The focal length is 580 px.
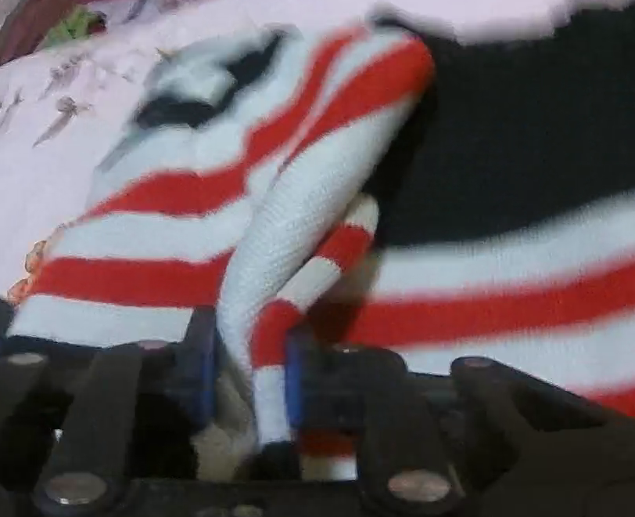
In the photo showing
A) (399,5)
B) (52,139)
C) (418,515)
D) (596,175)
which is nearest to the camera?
(418,515)

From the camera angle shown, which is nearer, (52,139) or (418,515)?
(418,515)

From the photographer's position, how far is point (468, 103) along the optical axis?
210mm

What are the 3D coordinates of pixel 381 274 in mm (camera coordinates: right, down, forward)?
(20, 5, 186)

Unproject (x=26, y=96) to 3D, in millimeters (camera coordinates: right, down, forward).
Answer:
(-257, -140, 454)

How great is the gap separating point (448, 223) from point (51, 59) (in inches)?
16.81

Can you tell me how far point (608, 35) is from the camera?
0.192 meters

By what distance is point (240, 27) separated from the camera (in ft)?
1.098

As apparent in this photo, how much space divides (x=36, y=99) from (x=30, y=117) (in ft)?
0.085

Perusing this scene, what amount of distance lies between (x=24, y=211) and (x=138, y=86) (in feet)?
0.370

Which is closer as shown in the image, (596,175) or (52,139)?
(596,175)

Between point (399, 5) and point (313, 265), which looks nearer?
point (313, 265)

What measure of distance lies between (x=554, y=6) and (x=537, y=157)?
92mm

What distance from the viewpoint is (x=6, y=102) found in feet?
1.567

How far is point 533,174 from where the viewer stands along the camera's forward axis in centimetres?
18.1

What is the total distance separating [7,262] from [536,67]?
0.986 ft

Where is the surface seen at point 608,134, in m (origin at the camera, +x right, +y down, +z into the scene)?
(0.098, -0.038, 0.173)

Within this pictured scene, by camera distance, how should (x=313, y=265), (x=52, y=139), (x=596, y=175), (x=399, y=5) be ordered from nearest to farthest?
(x=313, y=265)
(x=596, y=175)
(x=399, y=5)
(x=52, y=139)

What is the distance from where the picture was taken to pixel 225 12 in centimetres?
35.4

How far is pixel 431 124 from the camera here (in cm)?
21.1

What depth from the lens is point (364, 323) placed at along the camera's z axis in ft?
0.580

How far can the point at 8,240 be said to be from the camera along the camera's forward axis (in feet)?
1.072

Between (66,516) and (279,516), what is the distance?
22 mm
